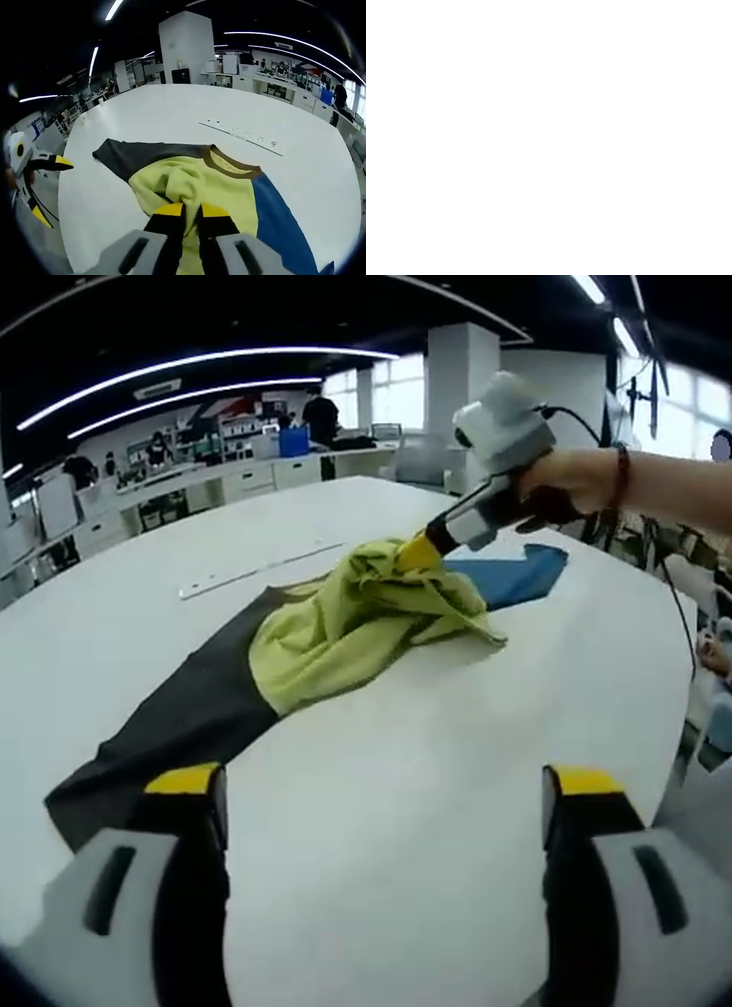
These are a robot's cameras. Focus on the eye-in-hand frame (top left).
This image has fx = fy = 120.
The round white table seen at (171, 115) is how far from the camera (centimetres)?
Maybe 49.7 cm.
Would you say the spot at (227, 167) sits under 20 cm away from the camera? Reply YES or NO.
NO
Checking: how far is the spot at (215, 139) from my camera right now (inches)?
Roughly 13.1 in from the viewpoint.
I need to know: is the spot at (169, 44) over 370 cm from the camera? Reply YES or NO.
NO
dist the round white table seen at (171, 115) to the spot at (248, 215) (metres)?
Approximately 0.455 m.
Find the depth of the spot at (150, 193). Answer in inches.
7.9 in or so.
